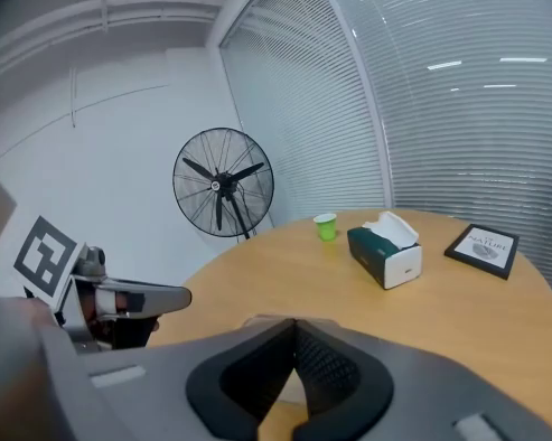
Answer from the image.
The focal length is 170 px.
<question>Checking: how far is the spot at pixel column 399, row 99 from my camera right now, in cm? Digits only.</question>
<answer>50.1</answer>
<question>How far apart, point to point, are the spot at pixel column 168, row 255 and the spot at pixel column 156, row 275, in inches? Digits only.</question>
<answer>8.3</answer>
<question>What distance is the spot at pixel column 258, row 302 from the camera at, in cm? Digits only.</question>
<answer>34.5</answer>
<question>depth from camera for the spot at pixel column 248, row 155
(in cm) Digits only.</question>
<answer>109.0</answer>
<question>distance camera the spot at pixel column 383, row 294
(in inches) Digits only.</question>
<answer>9.8</answer>
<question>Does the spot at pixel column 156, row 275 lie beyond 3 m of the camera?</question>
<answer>nope</answer>
